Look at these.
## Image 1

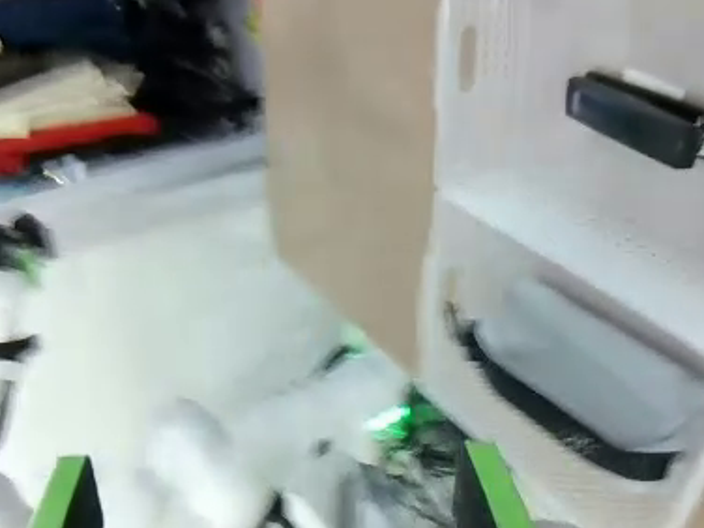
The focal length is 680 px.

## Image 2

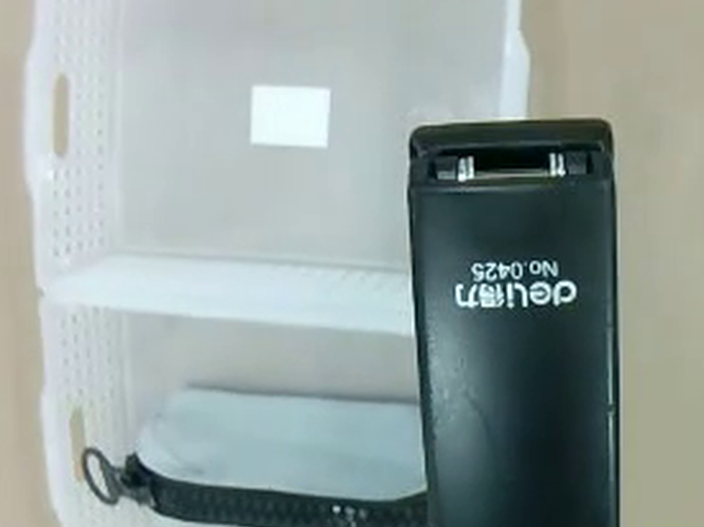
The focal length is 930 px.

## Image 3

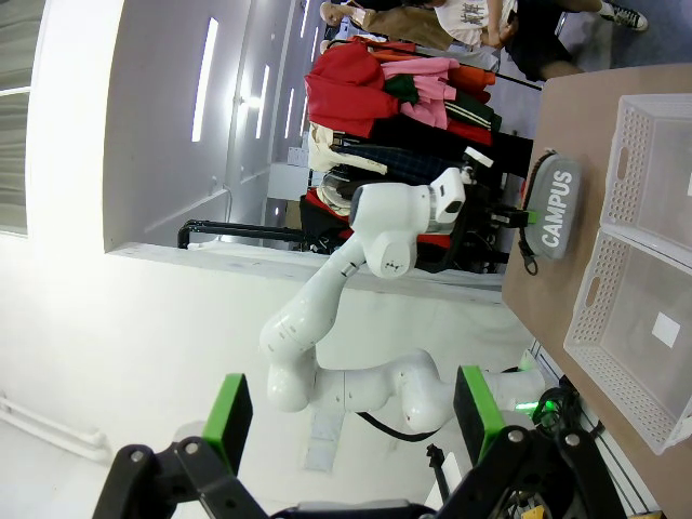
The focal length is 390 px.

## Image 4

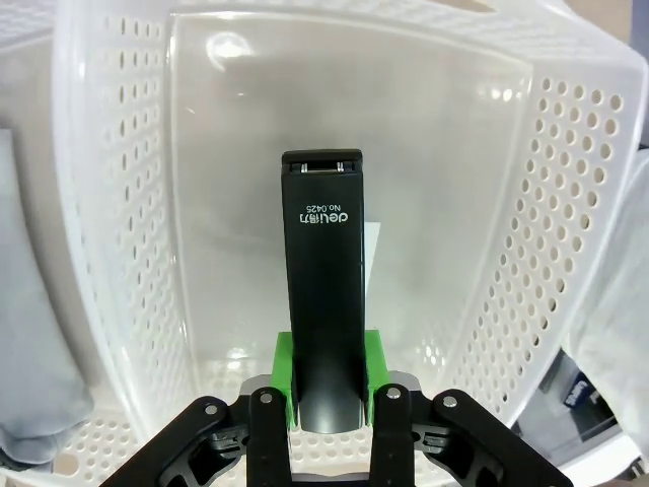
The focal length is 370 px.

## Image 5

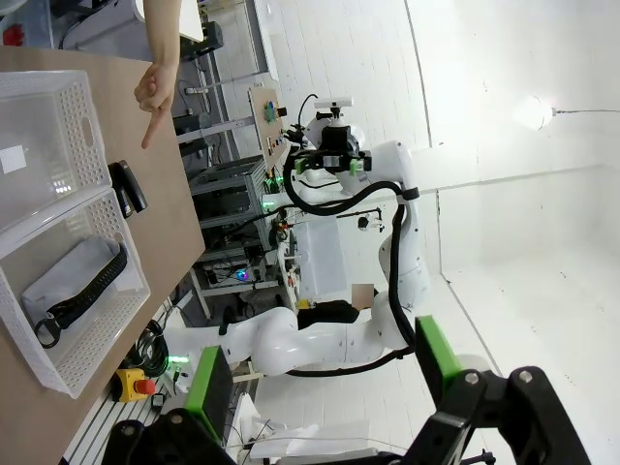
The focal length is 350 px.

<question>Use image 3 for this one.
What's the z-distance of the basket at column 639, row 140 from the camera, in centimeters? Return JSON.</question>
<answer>{"answer_cm": 47.2}</answer>
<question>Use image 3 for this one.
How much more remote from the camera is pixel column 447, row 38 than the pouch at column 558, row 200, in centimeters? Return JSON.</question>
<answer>{"answer_cm": 201.2}</answer>
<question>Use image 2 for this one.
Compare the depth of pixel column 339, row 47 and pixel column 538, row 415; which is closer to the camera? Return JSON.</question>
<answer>{"answer": "pixel column 538, row 415"}</answer>
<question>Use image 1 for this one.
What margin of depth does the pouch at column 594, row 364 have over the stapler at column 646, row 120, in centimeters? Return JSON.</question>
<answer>{"answer_cm": 12.1}</answer>
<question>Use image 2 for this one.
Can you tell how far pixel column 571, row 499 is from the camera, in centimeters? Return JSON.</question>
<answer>{"answer_cm": 12.5}</answer>
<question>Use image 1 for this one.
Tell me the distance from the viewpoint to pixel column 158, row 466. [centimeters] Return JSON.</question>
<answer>{"answer_cm": 91.2}</answer>
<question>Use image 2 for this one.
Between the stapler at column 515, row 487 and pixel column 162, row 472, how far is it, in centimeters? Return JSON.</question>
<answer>{"answer_cm": 45.0}</answer>
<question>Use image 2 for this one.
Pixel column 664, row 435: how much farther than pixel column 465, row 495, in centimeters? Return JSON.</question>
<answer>{"answer_cm": 40.4}</answer>
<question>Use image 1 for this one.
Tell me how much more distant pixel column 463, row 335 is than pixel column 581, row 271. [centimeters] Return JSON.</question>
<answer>{"answer_cm": 12.8}</answer>
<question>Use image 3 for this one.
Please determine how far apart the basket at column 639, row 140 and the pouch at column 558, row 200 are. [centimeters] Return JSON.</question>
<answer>{"answer_cm": 20.9}</answer>
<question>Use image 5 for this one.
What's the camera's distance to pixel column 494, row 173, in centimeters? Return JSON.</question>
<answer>{"answer_cm": 373.9}</answer>
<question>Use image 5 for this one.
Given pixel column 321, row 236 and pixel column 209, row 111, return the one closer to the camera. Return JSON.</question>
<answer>{"answer": "pixel column 321, row 236"}</answer>
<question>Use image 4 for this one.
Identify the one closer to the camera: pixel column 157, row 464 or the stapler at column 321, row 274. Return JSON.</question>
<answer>{"answer": "pixel column 157, row 464"}</answer>
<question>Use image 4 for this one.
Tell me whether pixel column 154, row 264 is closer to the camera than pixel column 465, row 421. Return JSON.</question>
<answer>{"answer": false}</answer>
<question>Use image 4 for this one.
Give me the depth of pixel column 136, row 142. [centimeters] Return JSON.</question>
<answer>{"answer_cm": 12.2}</answer>
